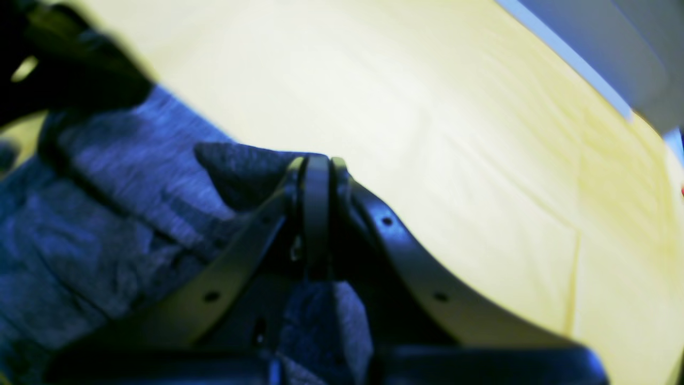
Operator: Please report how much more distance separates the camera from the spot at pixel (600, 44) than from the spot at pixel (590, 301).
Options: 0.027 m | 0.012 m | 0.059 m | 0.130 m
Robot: 0.130 m
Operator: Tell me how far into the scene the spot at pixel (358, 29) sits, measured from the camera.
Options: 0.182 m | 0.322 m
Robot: 0.322 m
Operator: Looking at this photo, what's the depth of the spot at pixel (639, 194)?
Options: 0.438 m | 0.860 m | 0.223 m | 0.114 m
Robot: 0.438 m
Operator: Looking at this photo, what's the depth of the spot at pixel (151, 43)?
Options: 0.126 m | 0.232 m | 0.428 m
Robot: 0.232 m
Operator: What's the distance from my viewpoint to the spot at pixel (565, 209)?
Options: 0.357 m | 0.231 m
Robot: 0.357 m
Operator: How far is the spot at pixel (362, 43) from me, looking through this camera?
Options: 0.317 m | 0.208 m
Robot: 0.317 m
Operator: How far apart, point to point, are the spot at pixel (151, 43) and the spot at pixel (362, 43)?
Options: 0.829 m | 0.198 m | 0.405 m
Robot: 0.198 m
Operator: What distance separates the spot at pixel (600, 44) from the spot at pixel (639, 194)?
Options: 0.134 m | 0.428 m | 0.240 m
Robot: 0.240 m
